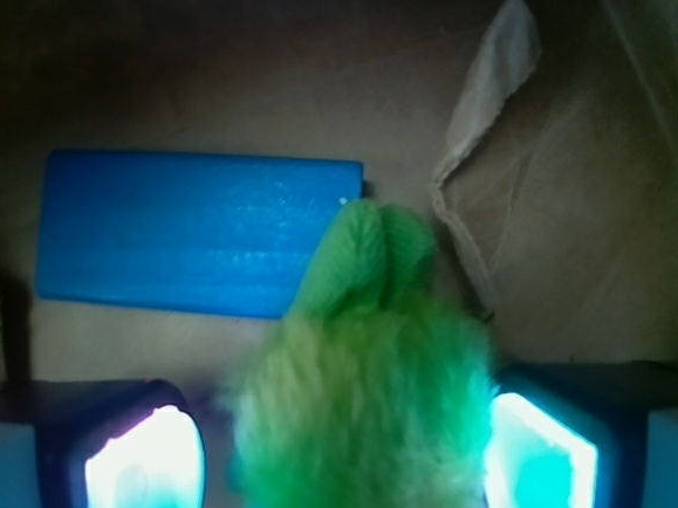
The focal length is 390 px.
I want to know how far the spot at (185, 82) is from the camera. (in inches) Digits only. 3.3
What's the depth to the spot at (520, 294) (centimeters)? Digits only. 7.6
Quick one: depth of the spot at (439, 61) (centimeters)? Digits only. 8.4
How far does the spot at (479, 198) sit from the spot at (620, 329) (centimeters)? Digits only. 3.9
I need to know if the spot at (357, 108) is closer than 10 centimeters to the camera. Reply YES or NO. YES.
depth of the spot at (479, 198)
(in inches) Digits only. 3.0
